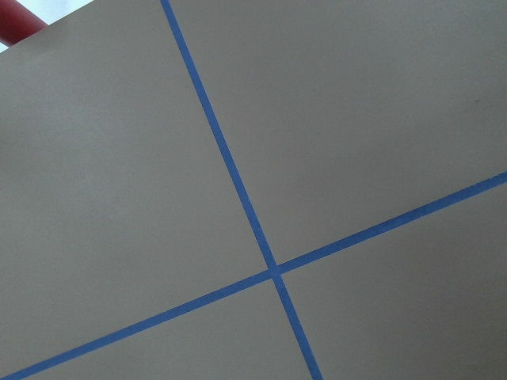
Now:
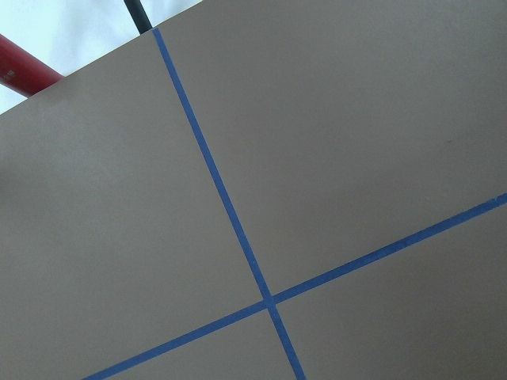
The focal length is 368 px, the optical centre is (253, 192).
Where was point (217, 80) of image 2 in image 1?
[221, 28]
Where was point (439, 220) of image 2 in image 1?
[462, 187]
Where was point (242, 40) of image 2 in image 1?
out of view
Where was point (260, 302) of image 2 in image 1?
[264, 272]
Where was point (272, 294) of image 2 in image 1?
[277, 263]
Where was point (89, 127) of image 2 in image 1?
[79, 79]
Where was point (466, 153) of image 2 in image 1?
[496, 115]
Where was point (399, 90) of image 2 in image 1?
[424, 43]
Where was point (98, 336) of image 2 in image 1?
[89, 304]
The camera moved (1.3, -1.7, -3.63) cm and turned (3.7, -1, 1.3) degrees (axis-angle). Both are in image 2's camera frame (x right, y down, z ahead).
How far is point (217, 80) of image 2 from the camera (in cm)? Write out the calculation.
Match in image 1: (221, 28)
Lens distortion: small
Corrected for the turn = (221, 28) rotated by (-3.7, 1, -1.3) degrees = (225, 57)
Disparity in y = 57 - 80 = -23 px
Pixels from centre = 57 - 192 = -135 px
Depth = (focal length · move down - pixels from centre · move ahead) / disparity = (368 · (-1.7) - (-135) · (-3.63)) / (-23) = (-625.6 - 490.05) / (-23) = -1115.65 / (-23) = 48.5 cm
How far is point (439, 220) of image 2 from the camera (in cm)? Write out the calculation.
Match in image 1: (462, 187)
Lens distortion: small
Corrected for the turn = (462, 187) rotated by (-3.7, 1, -1.3) degrees = (471, 206)
Disparity in x = 471 - 439 = 32 px
Pixels from centre = 471 - 253 = 218 px
Depth = (focal length · move right - pixels from centre · move ahead) / disparity = (368 · 1.3 - 218 · (-3.63)) / 32 = (478.4 - (-791.34)) / 32 = 1269.74 / 32 = 39.7 cm
